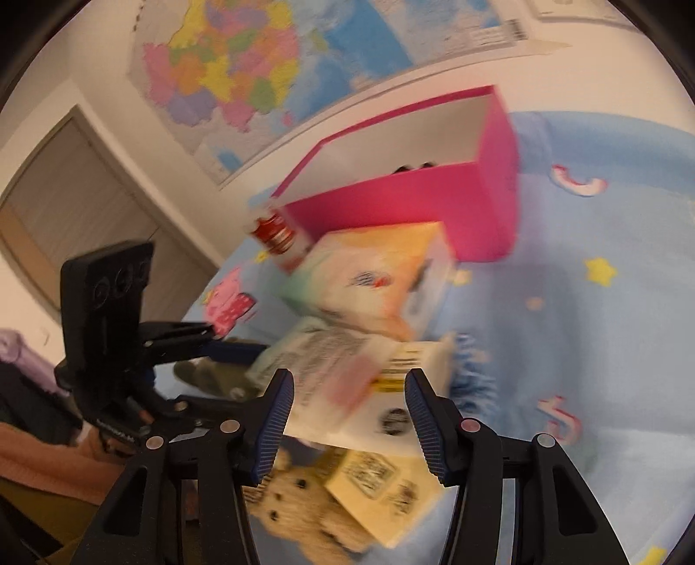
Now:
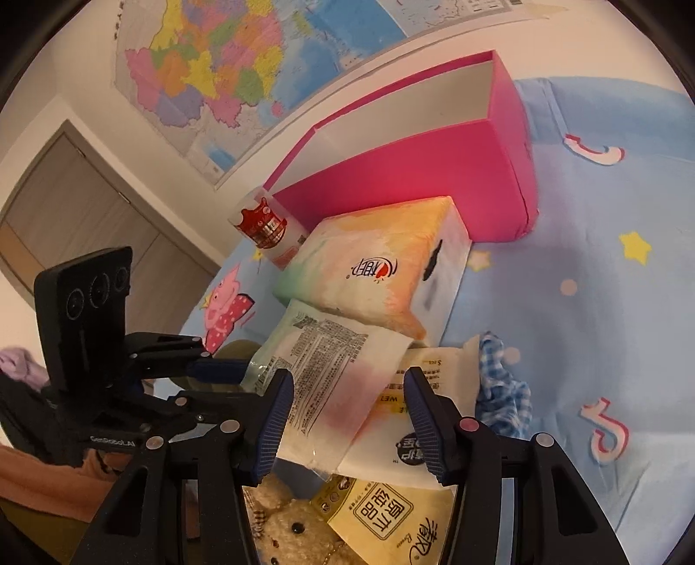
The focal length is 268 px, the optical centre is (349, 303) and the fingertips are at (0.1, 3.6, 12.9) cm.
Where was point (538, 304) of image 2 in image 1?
[508, 316]
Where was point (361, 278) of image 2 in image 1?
[359, 287]
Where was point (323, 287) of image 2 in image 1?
[326, 292]
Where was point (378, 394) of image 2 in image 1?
[369, 379]
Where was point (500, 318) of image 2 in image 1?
[474, 325]
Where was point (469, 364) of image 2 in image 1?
[445, 355]
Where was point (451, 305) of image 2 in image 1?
[434, 312]
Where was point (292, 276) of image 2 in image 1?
[298, 282]
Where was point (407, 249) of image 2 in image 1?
[400, 265]
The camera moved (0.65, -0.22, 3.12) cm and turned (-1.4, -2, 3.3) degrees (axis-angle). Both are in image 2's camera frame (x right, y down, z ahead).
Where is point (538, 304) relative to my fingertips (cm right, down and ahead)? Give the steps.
Match in image 1: (508, 316)
Lens distortion: too large to triangulate
Depth ≈ 12.4 cm
Right of the camera ≈ 10.7 cm
Down from the camera ≈ 0.1 cm
From the fingertips = (right, down, depth) - fingertips = (10.7, 0.1, 12.4) - (0.1, 3.6, 12.9) = (10.6, -3.5, -0.5) cm
If I closed now, would that point be between the fingertips? no
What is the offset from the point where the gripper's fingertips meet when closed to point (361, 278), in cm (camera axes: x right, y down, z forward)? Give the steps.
Match in image 1: (359, 287)
Lens distortion: small
Corrected for the turn = (359, 287) rotated by (1.4, 2, -3.3) degrees = (367, 280)
Disparity in x = 367 - 361 = 6 px, too small to triangulate
Depth ≈ 14.3 cm
Right of the camera = (x - centre x) · depth / focal length = (361 - 349) · 14.3 / 268 = 0.6 cm
Down from the camera = (y - centre y) · depth / focal length = (278 - 303) · 14.3 / 268 = -1.3 cm
From the fingertips = (right, down, depth) - fingertips = (0.6, -1.3, 14.3) - (0.1, 3.6, 12.9) = (0.5, -4.9, 1.4) cm
If I closed now, would that point be between the fingertips? no
